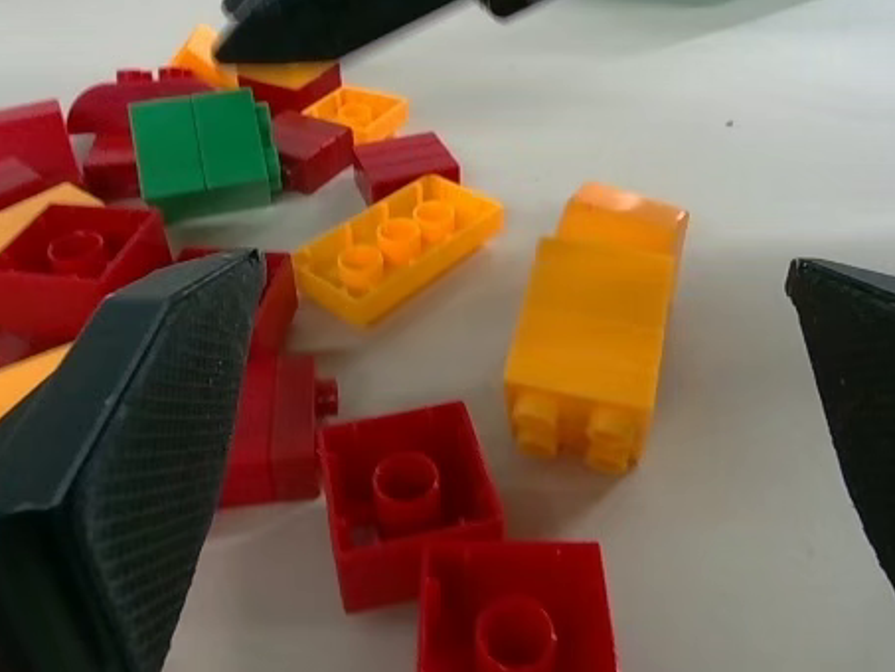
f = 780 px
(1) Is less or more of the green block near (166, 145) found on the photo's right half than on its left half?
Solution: less
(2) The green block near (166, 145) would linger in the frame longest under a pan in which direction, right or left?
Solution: left
